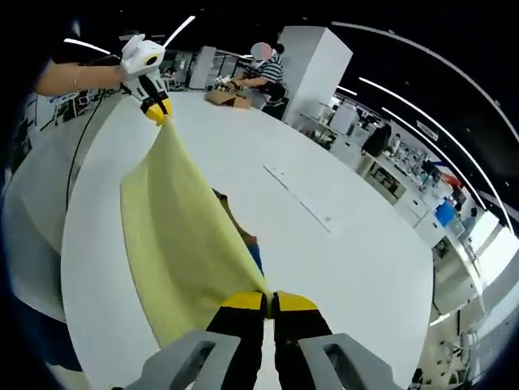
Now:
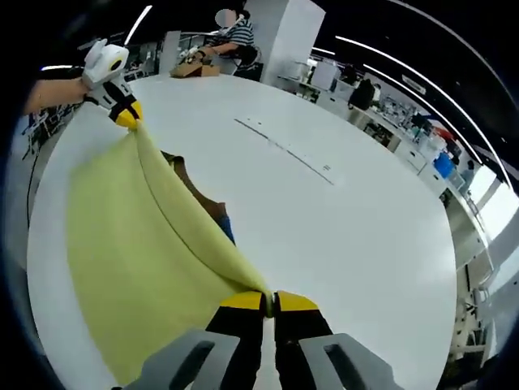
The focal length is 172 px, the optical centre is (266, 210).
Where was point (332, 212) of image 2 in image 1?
[325, 252]
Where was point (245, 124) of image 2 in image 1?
[271, 172]
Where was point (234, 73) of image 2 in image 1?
[263, 108]
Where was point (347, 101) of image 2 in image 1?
[361, 147]
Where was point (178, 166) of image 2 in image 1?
[223, 202]
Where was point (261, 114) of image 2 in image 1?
[284, 163]
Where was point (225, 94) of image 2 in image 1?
[255, 135]
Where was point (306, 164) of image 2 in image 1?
[312, 214]
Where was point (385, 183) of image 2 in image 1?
[374, 233]
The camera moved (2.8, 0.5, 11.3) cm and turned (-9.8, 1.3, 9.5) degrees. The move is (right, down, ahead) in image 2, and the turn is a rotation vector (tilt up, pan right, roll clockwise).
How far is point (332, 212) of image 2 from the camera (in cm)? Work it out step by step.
Same point in image 1: (325, 252)
Lens distortion: small
Corrected for the turn = (325, 252) rotated by (9.8, -1.3, -9.5) degrees = (323, 212)
Disparity in x = 323 - 332 = -9 px, too small to triangulate
Estimated depth: about 24.1 cm
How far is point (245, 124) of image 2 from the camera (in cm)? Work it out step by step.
Same point in image 1: (271, 172)
Lens distortion: too large to triangulate
Estimated depth: about 37.0 cm
